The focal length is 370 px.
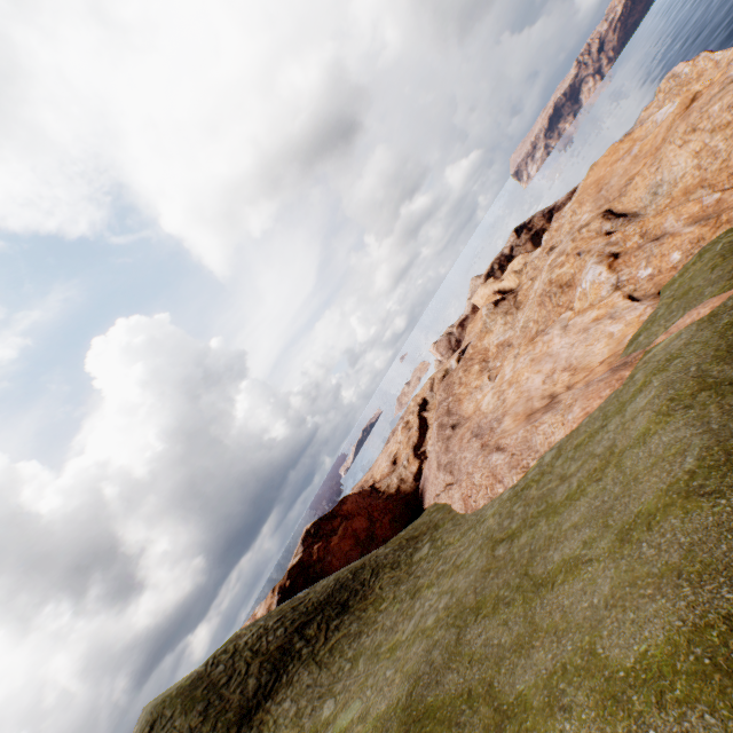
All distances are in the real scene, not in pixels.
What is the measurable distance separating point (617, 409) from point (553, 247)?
34.5 m

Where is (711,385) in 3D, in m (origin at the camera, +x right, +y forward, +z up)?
(8.20, 8.70, -0.45)

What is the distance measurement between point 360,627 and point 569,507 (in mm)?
13314

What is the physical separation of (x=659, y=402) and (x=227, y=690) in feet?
78.6

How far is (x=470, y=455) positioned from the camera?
25.0m

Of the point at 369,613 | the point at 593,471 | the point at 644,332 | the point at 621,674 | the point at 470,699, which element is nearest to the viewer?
the point at 621,674

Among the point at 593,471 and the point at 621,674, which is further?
the point at 593,471

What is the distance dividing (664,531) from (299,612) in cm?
2216

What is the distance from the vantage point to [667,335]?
44.1 ft

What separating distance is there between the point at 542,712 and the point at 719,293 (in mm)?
13641

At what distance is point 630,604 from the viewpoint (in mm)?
6004

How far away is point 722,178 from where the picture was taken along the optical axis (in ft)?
65.6

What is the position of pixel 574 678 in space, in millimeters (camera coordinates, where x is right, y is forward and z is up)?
(3441, 6066, -5166)

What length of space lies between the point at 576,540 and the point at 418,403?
179ft

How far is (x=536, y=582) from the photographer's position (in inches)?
376

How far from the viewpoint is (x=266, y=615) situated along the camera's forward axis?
24.5 m

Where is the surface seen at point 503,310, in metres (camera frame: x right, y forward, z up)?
(16.57, 44.38, 6.73)

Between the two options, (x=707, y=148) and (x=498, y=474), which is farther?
(x=707, y=148)

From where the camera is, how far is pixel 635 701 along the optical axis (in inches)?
190

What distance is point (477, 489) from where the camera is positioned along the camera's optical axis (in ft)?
69.1

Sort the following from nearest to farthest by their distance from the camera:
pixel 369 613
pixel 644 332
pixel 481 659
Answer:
1. pixel 481 659
2. pixel 644 332
3. pixel 369 613

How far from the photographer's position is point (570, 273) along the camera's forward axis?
87.7ft

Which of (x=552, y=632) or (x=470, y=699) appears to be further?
(x=470, y=699)
